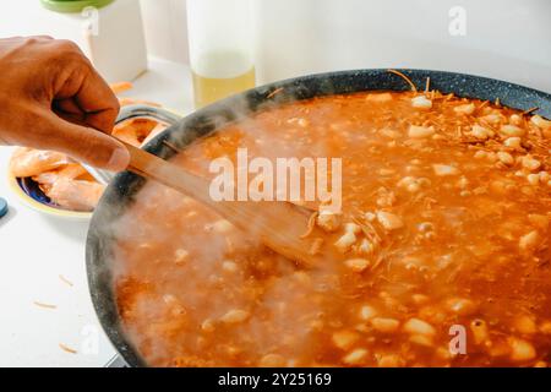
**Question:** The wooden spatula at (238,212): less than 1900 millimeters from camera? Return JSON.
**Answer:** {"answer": true}

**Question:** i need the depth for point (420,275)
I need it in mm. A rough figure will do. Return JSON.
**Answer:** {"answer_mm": 757}

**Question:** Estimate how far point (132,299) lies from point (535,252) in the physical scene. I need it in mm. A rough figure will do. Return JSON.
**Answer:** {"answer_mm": 310}

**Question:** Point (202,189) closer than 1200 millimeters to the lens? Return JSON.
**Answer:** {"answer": true}

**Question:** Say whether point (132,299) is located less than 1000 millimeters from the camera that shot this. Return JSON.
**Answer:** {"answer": true}

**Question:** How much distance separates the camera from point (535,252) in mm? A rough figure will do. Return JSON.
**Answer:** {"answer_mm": 770}

